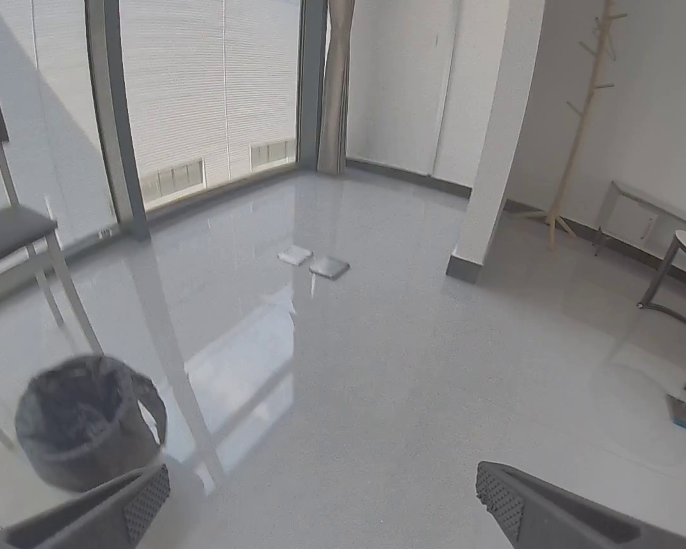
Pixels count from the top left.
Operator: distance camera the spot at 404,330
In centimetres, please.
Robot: 93.1 centimetres
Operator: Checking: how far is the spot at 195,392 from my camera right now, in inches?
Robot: 25.5 inches
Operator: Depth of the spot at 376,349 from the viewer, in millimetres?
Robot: 856 millimetres
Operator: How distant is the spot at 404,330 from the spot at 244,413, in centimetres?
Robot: 50.0 centimetres
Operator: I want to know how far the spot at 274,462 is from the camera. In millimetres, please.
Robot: 582 millimetres
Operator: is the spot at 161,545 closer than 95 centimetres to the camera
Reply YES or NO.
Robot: YES
